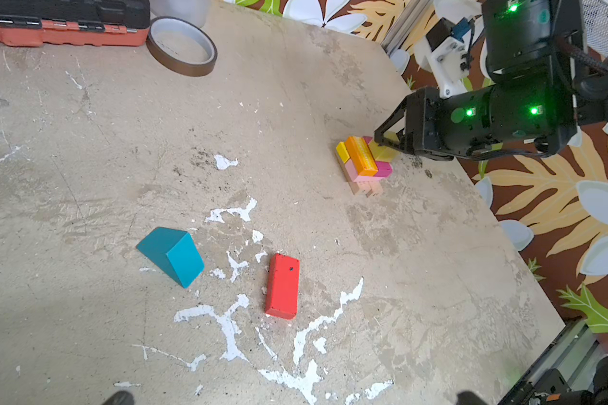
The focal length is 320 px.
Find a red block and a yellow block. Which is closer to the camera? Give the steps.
Red block: pixel (284, 265), depth ≈ 34.4 cm
Yellow block: pixel (361, 157), depth ≈ 45.4 cm
Comparison: 34.4 < 45.4
Closer: red block
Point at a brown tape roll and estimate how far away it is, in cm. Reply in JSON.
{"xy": [163, 25], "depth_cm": 44.1}
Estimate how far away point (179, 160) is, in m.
0.36
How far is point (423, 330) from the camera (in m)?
0.41
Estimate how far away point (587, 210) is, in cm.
60.0
